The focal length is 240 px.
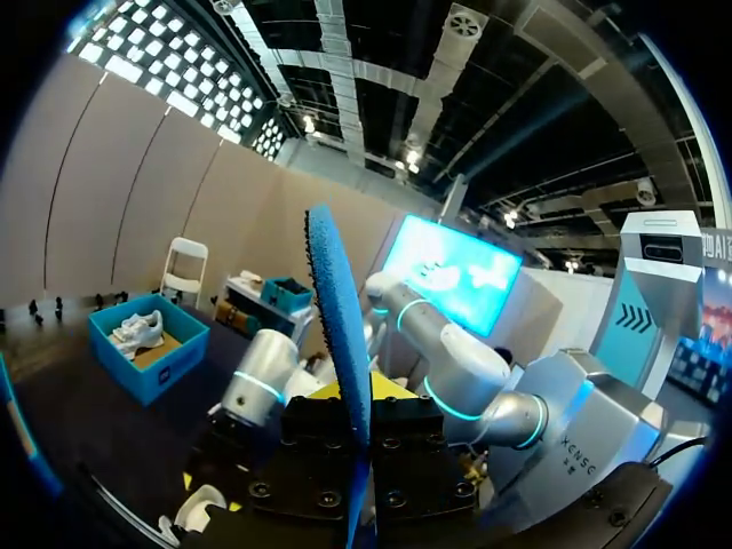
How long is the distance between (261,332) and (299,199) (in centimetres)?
235.2

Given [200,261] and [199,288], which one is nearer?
[199,288]

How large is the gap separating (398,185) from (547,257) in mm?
5711

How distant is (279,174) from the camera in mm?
2585

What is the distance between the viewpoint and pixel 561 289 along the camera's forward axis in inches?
95.74

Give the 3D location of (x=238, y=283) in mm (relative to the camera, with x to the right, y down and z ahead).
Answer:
(-1039, 24, 1813)

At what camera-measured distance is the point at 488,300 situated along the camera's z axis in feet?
5.249

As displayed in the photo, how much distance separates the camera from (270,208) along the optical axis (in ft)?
8.481

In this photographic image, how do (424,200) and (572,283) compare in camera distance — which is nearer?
(572,283)

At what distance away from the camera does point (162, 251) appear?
1775 mm

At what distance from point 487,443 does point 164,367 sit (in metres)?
0.802

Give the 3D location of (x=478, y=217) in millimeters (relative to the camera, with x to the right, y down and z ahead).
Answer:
(3714, -2022, 7058)

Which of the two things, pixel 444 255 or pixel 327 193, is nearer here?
pixel 444 255

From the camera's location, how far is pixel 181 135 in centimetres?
141.5

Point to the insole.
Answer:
[342,332]

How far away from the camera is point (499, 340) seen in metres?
2.096

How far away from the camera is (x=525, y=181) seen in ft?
14.494

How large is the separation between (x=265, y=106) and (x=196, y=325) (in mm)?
7772
